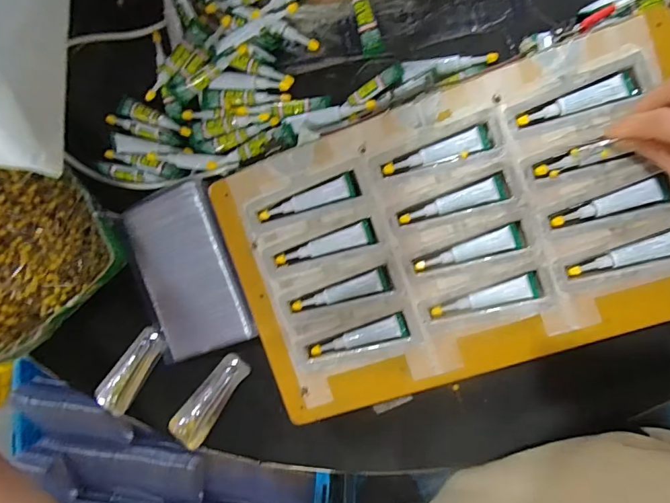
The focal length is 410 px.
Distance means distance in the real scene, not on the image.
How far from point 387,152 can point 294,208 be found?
9.1 cm

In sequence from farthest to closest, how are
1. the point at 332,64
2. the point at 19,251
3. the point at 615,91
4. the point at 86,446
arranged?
1. the point at 86,446
2. the point at 19,251
3. the point at 332,64
4. the point at 615,91

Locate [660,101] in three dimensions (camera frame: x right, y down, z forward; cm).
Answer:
(21.7, -10.0, 26.3)

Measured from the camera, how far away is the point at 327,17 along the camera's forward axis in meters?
0.38

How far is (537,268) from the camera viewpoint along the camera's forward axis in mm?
321

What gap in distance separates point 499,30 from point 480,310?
0.24 m

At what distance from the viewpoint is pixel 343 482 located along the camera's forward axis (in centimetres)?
71.9

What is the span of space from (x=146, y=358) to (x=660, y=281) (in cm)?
46.3

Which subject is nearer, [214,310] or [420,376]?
[420,376]

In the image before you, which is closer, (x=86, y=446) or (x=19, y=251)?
(x=19, y=251)

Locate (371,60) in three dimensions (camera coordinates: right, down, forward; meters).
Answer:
(0.034, -0.174, 0.372)

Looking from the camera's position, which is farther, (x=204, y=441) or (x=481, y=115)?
(x=204, y=441)

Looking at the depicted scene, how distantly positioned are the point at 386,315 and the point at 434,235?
3.13 inches

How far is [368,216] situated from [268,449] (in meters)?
0.26

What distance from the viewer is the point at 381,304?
1.149ft

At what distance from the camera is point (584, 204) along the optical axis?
1.027 ft

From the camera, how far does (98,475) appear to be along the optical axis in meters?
0.69

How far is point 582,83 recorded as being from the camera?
1.001ft

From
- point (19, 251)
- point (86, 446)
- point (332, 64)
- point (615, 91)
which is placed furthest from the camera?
point (86, 446)

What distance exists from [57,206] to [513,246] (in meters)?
0.43

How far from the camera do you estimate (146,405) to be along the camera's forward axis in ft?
1.48

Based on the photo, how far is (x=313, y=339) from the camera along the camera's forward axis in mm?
361

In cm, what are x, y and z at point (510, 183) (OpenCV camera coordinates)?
(14.0, -5.4, 32.0)
